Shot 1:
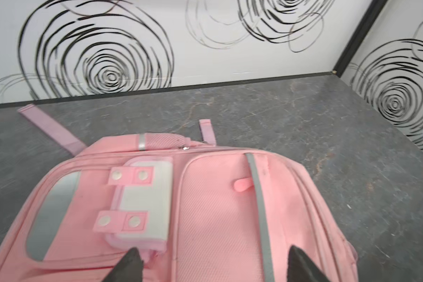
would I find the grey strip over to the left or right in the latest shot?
left
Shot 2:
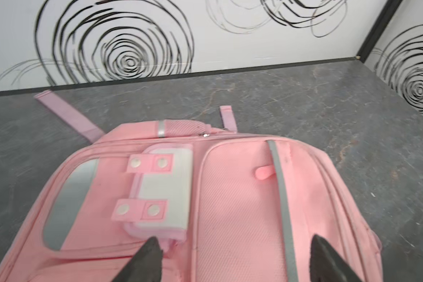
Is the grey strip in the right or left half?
left
